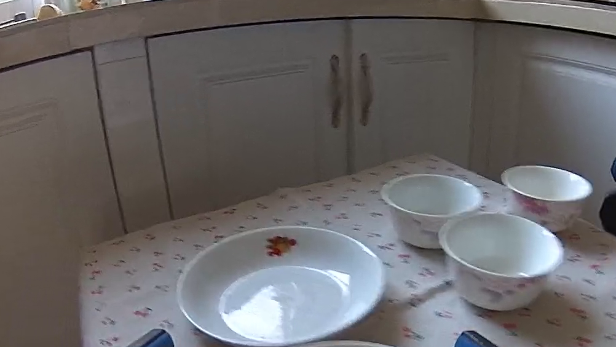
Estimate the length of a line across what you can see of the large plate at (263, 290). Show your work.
Real span ≈ 18.0 cm
Edges: (180, 307), (382, 265)
Span in pixels = √((382 − 180)² + (307 − 265)²) = 206 px
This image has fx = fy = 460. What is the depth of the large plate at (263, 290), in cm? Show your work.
Distance from the camera = focal length × real span / span in pixels = 460 × 18.0 / 206 = 40.2 cm
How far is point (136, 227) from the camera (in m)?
0.750
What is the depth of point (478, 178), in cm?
65.4
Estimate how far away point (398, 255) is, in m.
0.478
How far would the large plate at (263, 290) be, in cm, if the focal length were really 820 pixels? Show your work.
Distance from the camera = focal length × real span / span in pixels = 820 × 18.0 / 206 = 71.7 cm
